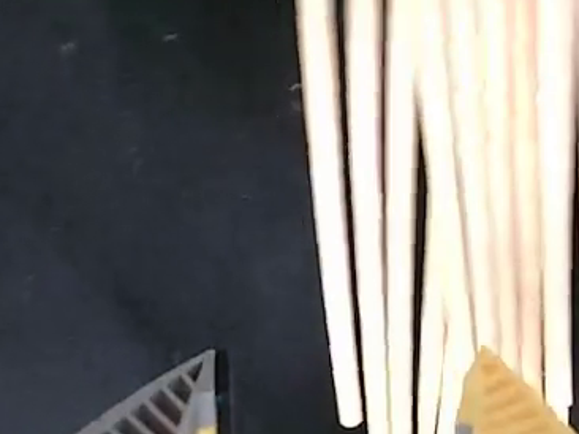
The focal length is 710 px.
Camera-to-spot at pixel <89, 13> range? Reply in plain English.

Maybe 163 mm.

distance from camera to the spot at pixel <551, 281>? Reply in plain English.

I'd say 179 mm.

What's the as-the-crow-flies distance from the spot at pixel <52, 414> to the spot at pixel <443, 306>? Reply in plain English.

approx 111 mm

i need the depth for the spot at pixel <116, 354>
Reply in plain English.

The depth is 190 mm.

is the spot at pixel <570, 262> further away than 400 mm from cam
(yes/no)

No

I need the actual distance from the spot at pixel <570, 262> to the spot at pixel <89, 13>, not the on-screen one. Reply in plain English.

128 mm or so.

How far apart, point to point, are the spot at pixel <116, 354> and the spot at pixel <551, 281>? Reply in plain English.

Around 114 mm.

